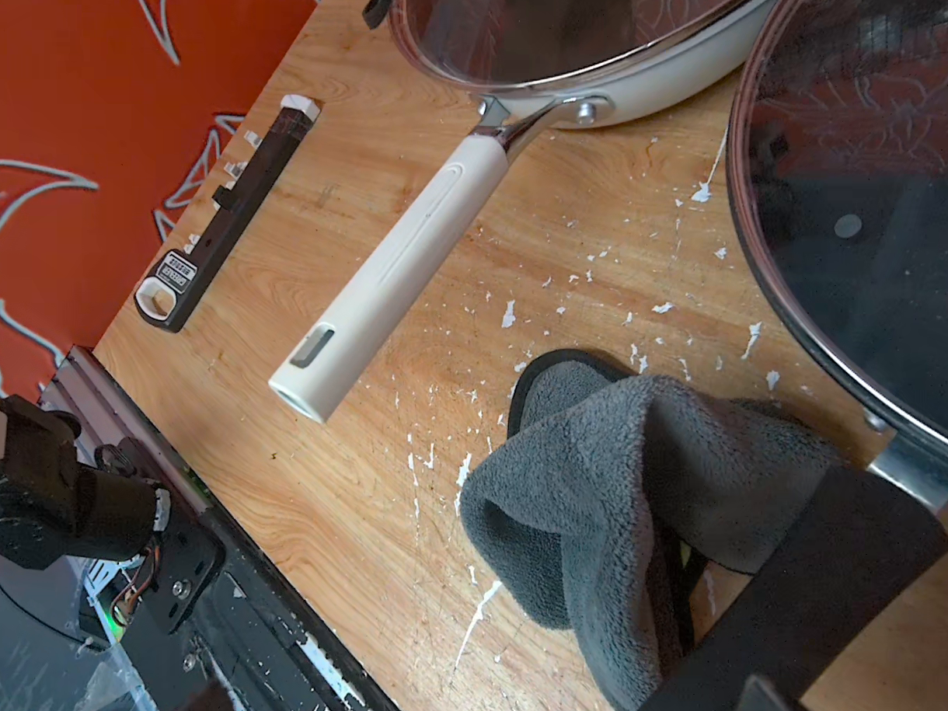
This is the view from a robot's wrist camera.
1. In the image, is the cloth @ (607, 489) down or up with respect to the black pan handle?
up
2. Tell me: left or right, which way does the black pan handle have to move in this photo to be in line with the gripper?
left
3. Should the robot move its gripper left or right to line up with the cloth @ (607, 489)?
right
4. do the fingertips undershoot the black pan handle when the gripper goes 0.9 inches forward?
Yes.
